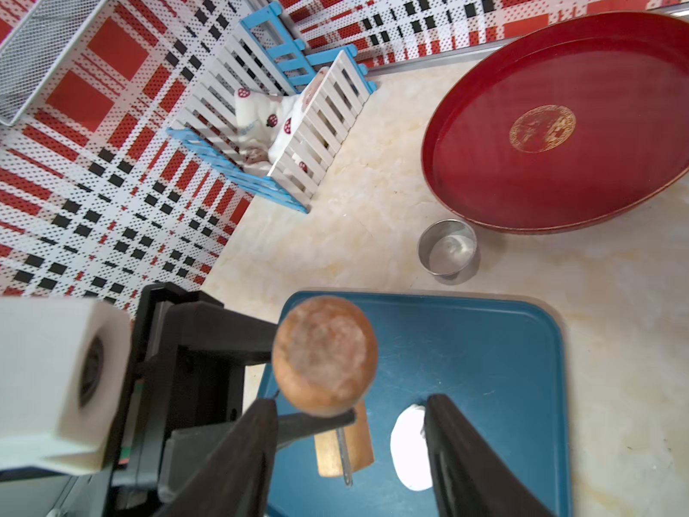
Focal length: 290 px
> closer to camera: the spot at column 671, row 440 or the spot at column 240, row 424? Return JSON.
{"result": "spot at column 240, row 424"}
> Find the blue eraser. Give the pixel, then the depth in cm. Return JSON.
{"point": null, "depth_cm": null}
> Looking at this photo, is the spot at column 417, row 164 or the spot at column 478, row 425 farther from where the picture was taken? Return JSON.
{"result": "spot at column 417, row 164"}
